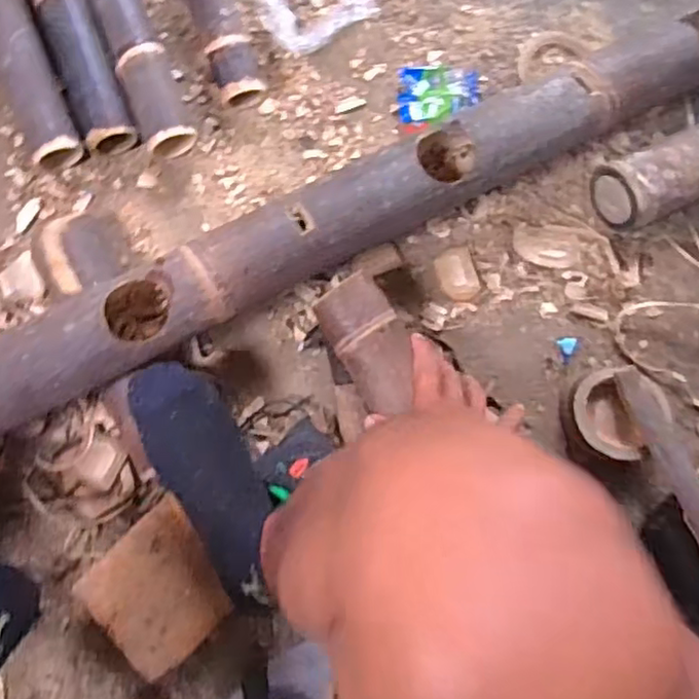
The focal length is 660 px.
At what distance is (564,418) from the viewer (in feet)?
2.41

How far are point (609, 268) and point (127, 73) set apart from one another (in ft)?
1.87

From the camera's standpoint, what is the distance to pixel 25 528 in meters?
0.67

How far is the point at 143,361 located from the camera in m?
0.61

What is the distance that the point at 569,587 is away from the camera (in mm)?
226

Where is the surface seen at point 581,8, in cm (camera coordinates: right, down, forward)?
(28.5, -42.7, 80.9)

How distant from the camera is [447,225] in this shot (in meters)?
0.76

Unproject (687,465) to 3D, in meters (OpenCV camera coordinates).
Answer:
(0.304, 0.096, 0.695)

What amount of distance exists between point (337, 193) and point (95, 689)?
1.705 ft

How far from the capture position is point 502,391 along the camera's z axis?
748mm

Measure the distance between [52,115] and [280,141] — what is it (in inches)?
10.20

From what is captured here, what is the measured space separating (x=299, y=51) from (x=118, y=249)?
0.31m

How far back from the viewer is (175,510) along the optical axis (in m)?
0.64

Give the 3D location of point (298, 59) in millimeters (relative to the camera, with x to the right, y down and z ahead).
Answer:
(-63, -353, 753)

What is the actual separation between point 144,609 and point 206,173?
0.44 m

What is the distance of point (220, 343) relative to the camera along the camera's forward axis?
722mm

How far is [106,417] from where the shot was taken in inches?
26.77

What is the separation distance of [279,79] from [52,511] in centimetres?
53.6
